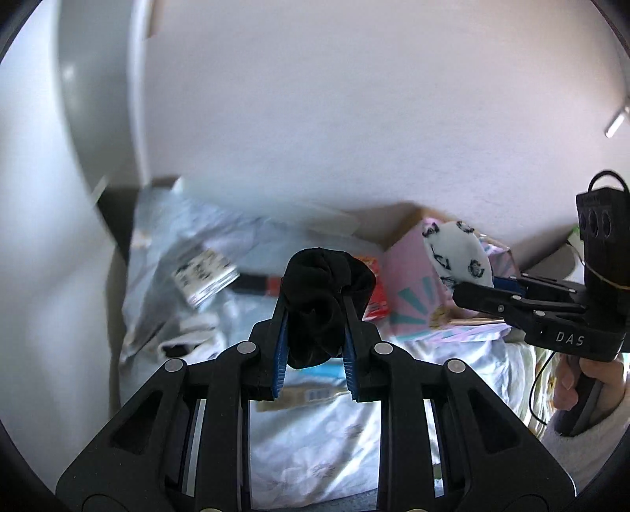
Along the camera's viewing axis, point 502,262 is 40.0 cm out.
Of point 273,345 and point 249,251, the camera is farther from point 249,251.
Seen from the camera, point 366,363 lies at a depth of 6.9 cm.
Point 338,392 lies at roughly 24.6 cm from the camera.
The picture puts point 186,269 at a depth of 24.9 cm.
